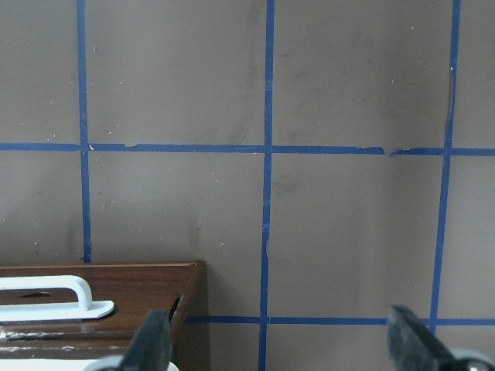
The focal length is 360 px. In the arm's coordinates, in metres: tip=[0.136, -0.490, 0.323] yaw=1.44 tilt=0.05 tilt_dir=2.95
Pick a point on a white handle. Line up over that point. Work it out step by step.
White handle: pixel (73, 282)
Spot straight below the gripper: (259, 216)
Gap right in the picture ≈ -0.185 m
Gap up in the picture ≈ -0.041 m
Picture right, in the arm's axes = (cos(yaw), sin(yaw)) = (cos(1.44), sin(1.44)) = (0.130, 0.991)
Picture up, in the arm's axes = (-sin(yaw), cos(yaw)) = (-0.991, 0.130)
Move = gap right * picture right + gap up * picture up = -0.185 * (0.130, 0.991) + (-0.041) * (-0.991, 0.130) = (0.017, -0.189) m
Goal = tip + move = (0.136, -0.490) + (0.017, -0.189) = (0.153, -0.679) m
Length of the move = sqrt(0.017^2 + (-0.189)^2) = 0.190 m
Lined up already (within 0.02 m)? 0.190 >= 0.02, so no
